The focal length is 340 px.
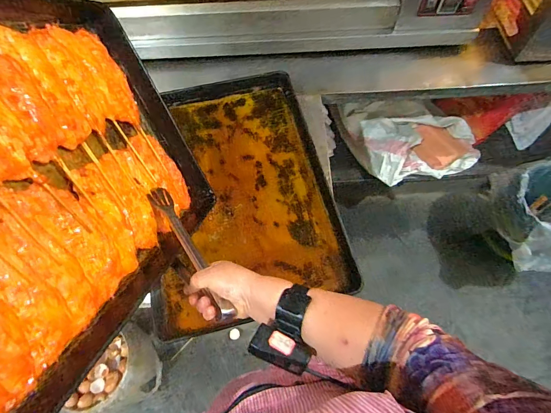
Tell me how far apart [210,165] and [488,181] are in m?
1.110

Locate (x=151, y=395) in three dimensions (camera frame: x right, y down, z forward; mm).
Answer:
(-461, 708, 1252)

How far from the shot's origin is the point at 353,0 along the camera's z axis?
36.54 inches

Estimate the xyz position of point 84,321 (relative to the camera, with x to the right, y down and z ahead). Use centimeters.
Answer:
(-22.9, 13.8, 40.3)

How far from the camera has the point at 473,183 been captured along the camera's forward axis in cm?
135.8

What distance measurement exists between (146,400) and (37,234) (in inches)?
44.12

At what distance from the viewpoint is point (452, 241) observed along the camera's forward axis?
59.72 inches

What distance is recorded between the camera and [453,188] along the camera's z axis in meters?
1.438

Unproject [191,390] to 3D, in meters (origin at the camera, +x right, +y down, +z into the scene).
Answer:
(-0.316, 0.696, 1.266)

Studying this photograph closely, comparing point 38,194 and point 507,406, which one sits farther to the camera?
point 38,194

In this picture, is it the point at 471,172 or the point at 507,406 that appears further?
the point at 471,172

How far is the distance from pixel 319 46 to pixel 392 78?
0.824ft

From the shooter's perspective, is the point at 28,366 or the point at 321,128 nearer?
the point at 28,366

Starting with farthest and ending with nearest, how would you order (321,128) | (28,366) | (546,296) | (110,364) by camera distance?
(546,296) → (110,364) → (321,128) → (28,366)

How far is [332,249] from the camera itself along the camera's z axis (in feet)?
2.358

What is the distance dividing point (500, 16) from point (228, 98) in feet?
2.878

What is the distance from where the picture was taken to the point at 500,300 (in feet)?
4.725

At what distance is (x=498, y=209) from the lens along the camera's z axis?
1298 mm

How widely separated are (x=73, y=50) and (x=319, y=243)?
559 mm

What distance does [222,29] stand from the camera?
1.051 metres

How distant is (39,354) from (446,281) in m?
1.647

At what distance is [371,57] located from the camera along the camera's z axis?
104.0cm

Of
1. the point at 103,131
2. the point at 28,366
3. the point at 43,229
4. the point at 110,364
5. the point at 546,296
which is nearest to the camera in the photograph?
the point at 28,366
